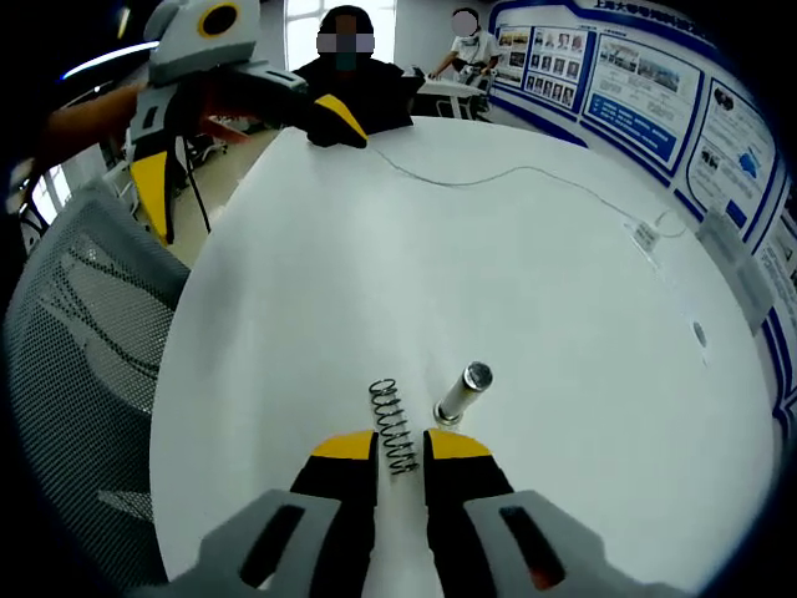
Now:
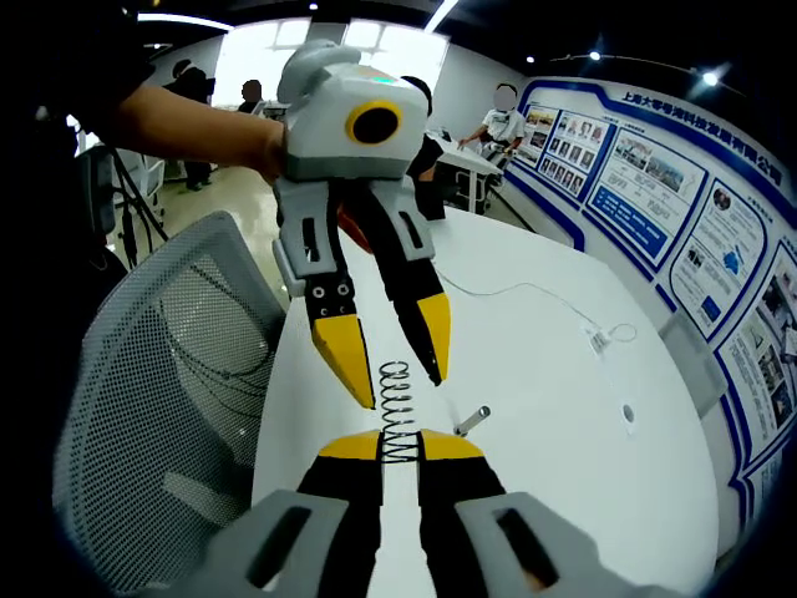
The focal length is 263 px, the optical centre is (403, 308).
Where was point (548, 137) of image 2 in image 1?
[527, 55]
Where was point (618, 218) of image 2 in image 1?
[620, 124]
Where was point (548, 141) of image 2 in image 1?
[527, 58]
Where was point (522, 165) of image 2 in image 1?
[506, 87]
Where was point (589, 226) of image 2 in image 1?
[590, 135]
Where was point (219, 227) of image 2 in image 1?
[89, 198]
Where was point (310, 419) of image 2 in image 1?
[194, 409]
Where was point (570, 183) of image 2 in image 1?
[561, 96]
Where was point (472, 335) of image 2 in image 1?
[456, 234]
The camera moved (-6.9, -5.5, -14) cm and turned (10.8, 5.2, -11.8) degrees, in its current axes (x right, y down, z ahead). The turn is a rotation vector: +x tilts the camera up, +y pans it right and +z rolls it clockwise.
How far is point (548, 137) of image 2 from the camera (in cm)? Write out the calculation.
Match in image 1: (527, 55)
Lens distortion: too large to triangulate
Estimated depth ≈ 268.3 cm
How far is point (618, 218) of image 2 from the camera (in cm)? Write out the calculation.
Match in image 1: (620, 124)
Lens distortion: too large to triangulate
Estimated depth ≈ 176.3 cm
